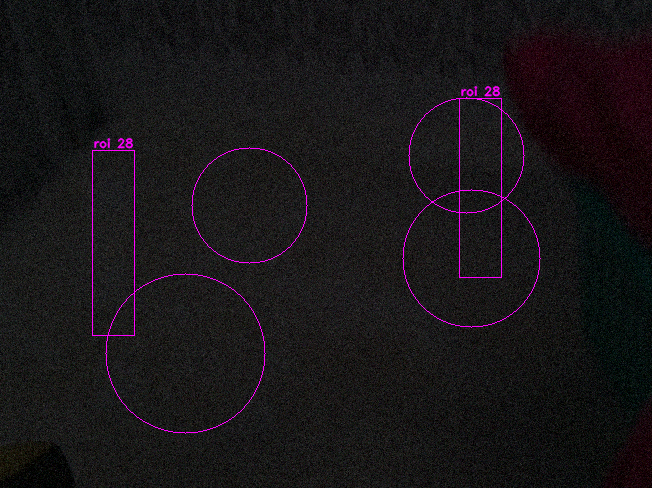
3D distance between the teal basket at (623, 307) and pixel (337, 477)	13 cm.
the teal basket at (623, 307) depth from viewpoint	25 cm.
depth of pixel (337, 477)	26 cm.
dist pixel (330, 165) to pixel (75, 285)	19 cm.
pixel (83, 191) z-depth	43 cm.
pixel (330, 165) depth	45 cm.
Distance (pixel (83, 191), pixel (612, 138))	34 cm.
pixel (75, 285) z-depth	36 cm.
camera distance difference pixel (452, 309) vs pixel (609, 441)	7 cm.
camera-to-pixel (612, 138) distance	20 cm.
